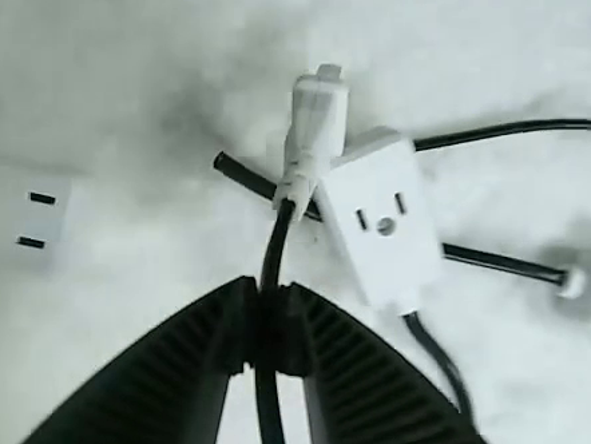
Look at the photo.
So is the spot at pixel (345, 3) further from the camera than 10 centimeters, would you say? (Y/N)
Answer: Y.
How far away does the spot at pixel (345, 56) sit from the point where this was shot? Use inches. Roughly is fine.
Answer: Around 8 inches.
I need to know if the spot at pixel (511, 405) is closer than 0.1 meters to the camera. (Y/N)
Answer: N.
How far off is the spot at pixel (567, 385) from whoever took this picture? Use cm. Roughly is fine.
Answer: Around 22 centimeters.
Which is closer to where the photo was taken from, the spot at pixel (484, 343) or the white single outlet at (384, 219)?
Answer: The white single outlet at (384, 219).
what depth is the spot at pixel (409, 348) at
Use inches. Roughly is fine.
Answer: Around 8 inches.
